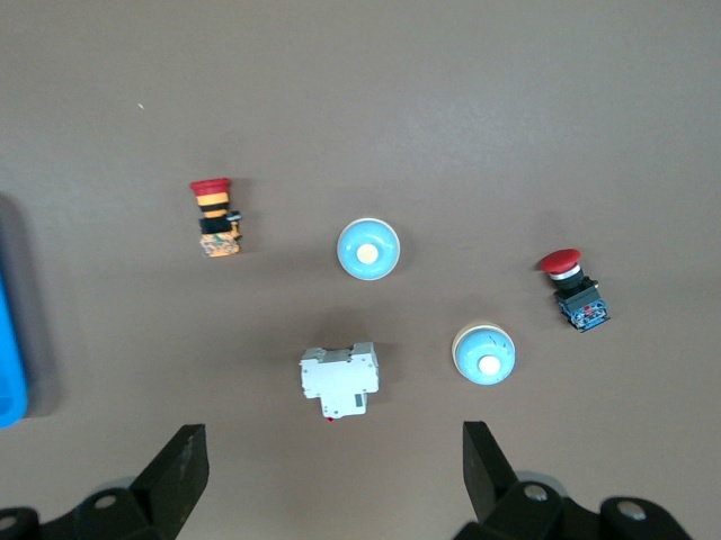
Does the surface at <593, 393> lie beyond 80 centimetres of the camera? True or false?
Answer: False
The surface at <623, 152> is how far from the surface at <326, 113>? Give it in centimeters. Number only.
Answer: 29.4
Can you estimate how far the surface at <257, 135> is from the surface at <626, 151>? Give it in centimeters. Number only.
Answer: 36.5
camera to the surface at <514, 123> distance pls
Give it in centimeters. Number only.
Answer: 42.3
Camera distance of the surface at <626, 151>? Give it in centimeters. Number only.
Answer: 42.1
